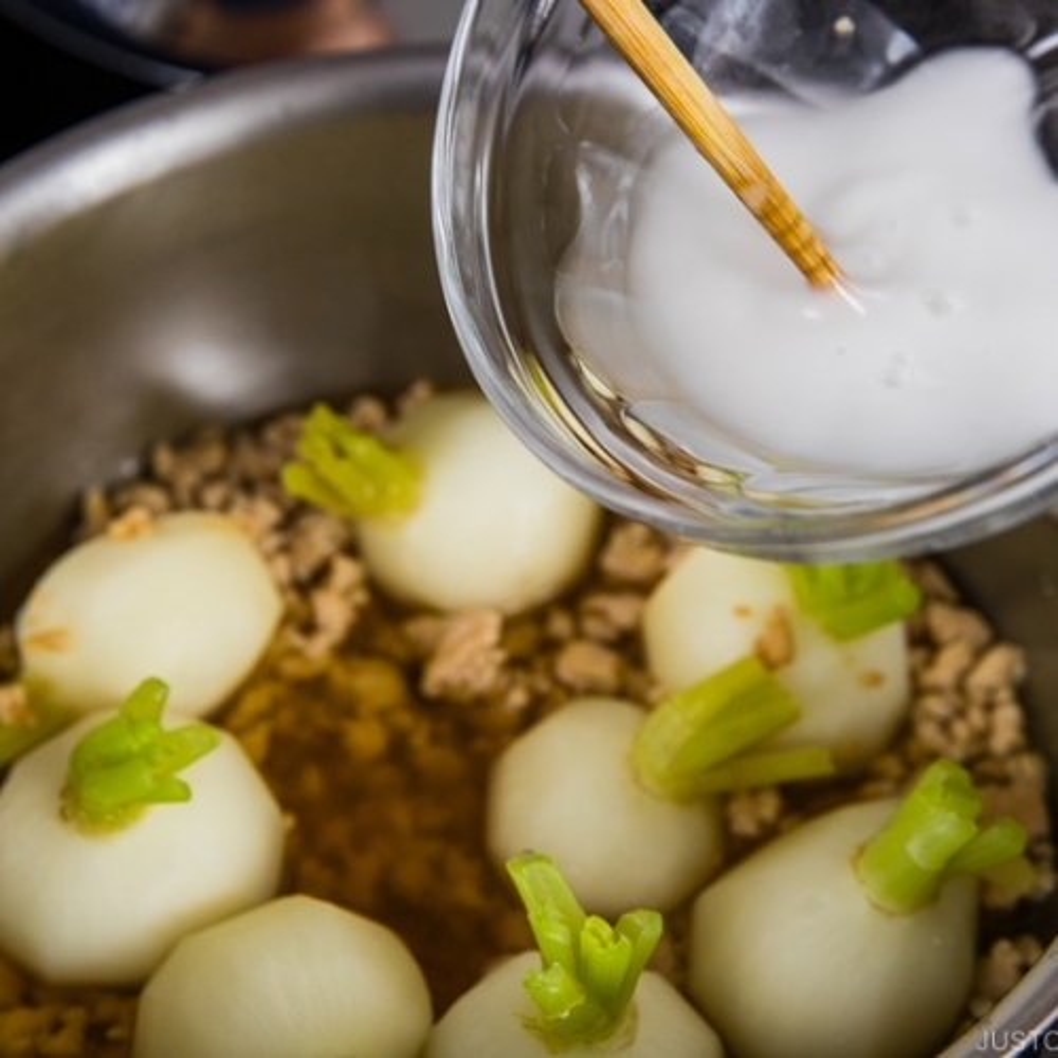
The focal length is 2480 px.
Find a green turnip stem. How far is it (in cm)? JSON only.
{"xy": [718, 735], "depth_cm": 43.6}
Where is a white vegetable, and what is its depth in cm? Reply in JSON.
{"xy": [817, 663], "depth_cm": 45.2}
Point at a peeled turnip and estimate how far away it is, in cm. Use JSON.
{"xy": [640, 786], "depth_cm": 44.2}
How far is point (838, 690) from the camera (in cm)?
45.3
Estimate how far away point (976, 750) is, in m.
0.46
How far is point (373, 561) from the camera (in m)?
0.48
